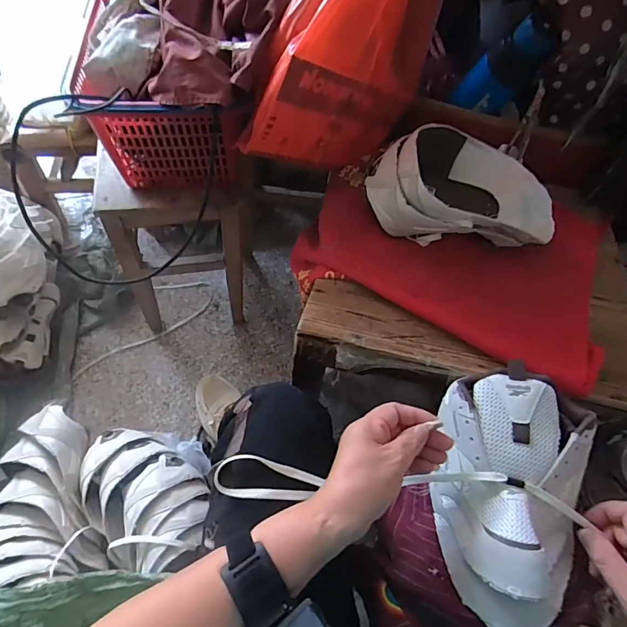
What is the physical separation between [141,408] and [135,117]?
59.8cm

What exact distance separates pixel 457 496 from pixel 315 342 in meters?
0.224

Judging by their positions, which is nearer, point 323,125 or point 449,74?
point 323,125

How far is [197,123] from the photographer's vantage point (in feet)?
1.840

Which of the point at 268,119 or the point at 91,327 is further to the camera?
the point at 91,327

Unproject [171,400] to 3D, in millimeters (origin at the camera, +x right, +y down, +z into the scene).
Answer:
(-309, 188, 922)

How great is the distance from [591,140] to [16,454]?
102.6cm

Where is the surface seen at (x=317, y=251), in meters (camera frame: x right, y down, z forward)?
(0.006, -0.085, 0.582)

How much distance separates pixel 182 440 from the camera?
0.839 m

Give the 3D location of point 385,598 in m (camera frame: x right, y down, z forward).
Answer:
(0.075, 0.297, 0.446)

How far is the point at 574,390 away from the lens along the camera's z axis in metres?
0.498

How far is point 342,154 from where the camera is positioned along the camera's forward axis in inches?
24.64

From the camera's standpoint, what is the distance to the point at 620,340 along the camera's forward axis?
51.5 centimetres

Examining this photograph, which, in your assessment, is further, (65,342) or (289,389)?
(65,342)

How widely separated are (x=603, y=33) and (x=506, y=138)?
0.484 feet

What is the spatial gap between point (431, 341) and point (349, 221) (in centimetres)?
21.8

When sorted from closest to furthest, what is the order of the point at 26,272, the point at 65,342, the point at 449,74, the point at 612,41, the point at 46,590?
the point at 612,41 < the point at 46,590 < the point at 449,74 < the point at 26,272 < the point at 65,342

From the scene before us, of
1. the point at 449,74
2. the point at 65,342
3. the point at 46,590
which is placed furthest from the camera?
the point at 65,342

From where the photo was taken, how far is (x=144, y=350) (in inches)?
38.86

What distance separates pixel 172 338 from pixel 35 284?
30.2cm

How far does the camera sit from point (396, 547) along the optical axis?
449mm

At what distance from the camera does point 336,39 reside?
0.468m

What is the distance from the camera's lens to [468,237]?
1.992 ft
